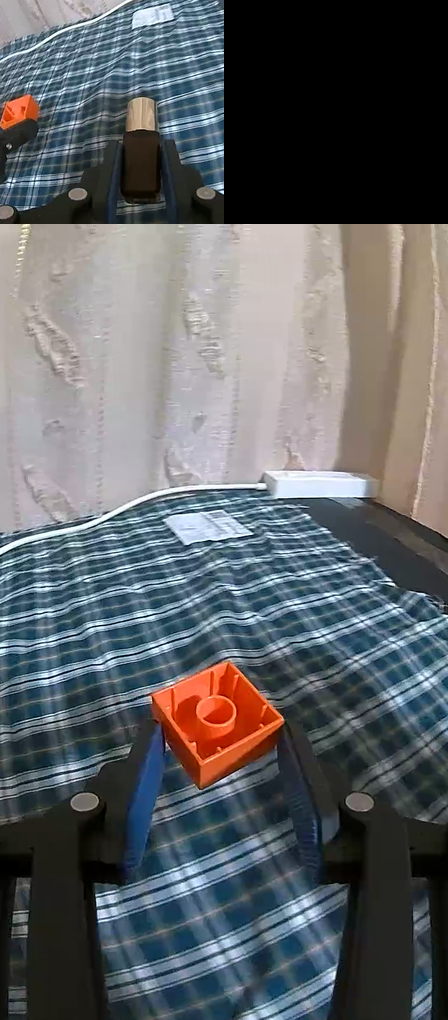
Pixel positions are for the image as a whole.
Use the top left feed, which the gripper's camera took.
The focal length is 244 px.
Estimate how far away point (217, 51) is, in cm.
31.1
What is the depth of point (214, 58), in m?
0.301
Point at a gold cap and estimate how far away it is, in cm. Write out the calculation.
Pixel: (141, 115)
Opposite edges: (127, 114), (156, 114)
Apparent size = 156 - 127 = 29 px
Physical size: about 1.6 cm
Distance = focal length * physical size / apparent size = 244 * 1.6 / 29 = 13.5 cm
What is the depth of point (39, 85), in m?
0.388
